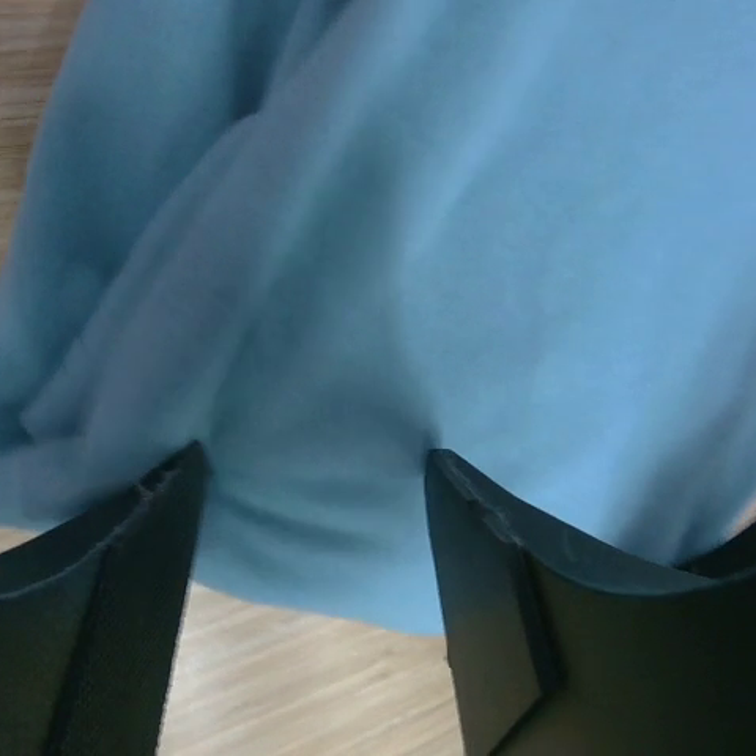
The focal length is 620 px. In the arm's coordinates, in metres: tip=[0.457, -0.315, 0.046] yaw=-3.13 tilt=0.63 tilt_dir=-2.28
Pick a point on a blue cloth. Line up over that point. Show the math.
Blue cloth: pixel (334, 240)
Going straight down, the gripper lands at: (310, 450)
Gap right in the picture ≈ 0.009 m
Gap up in the picture ≈ 0.050 m
Picture right, in the arm's axes = (cos(yaw), sin(yaw)) = (cos(-3.13), sin(-3.13)) = (-1.000, -0.012)
Picture up, in the arm's axes = (-sin(yaw), cos(yaw)) = (0.012, -1.000)
Move = gap right × picture right + gap up × picture up = 0.009 × (-1.000, -0.012) + 0.050 × (0.012, -1.000) = (-0.008, -0.050) m
Goal = tip + move = (0.457, -0.315) + (-0.008, -0.050) = (0.449, -0.365) m
Length of the move = √((-0.008)² + (-0.050)²) = 0.051 m
Lined up before the move (within 0.02 m)? 0.051 ≥ 0.02, so no
